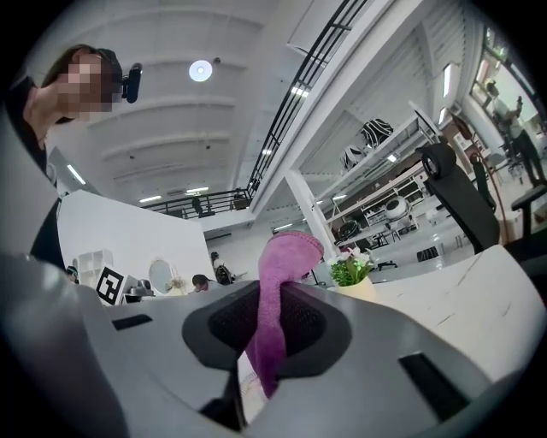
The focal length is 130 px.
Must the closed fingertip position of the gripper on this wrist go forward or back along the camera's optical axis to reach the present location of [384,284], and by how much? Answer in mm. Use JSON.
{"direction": "forward", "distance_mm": 236}

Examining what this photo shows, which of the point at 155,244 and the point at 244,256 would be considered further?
the point at 244,256

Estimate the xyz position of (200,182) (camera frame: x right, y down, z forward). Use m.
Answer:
(-3.712, -1.778, 6.083)

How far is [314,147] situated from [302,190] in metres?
0.794

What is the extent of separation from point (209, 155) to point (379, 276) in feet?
22.481

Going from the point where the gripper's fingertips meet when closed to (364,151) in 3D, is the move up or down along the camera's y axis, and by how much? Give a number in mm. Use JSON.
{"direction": "up", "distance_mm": 953}

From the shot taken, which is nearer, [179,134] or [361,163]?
[361,163]

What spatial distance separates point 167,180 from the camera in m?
5.136

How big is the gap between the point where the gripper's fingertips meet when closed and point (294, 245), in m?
0.039

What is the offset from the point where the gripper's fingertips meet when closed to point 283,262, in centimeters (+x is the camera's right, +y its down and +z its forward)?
(1.6, -1.6, -0.5)

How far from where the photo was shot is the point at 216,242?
15.048 ft

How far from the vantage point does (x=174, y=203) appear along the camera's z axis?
3.828 meters

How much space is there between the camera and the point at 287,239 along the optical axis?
115 mm

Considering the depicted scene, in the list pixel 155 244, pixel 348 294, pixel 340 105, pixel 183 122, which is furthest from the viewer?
pixel 183 122

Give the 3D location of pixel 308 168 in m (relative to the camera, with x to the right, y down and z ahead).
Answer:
(0.927, -1.262, 3.154)

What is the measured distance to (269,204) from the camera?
13.139 ft

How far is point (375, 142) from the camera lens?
3.761 ft

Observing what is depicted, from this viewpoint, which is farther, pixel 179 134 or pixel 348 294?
pixel 179 134

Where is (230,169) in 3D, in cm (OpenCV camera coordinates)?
(-201.0, -226.8, 585.4)

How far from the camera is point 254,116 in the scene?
361.0cm

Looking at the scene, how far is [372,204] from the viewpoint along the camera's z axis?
490.0 centimetres

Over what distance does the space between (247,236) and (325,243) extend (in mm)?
3664

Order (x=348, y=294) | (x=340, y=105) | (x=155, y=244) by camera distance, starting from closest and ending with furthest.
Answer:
(x=348, y=294), (x=340, y=105), (x=155, y=244)

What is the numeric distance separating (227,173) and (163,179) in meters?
3.149

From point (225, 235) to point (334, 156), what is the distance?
4.523 meters

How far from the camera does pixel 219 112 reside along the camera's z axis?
3638mm

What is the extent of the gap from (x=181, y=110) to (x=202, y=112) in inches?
27.61
